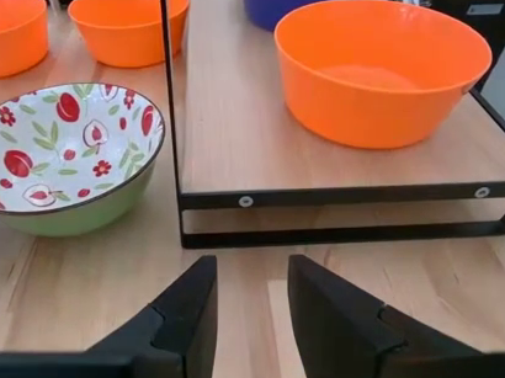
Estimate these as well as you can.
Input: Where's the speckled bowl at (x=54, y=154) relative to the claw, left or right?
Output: left
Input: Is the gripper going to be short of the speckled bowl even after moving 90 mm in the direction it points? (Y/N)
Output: Y
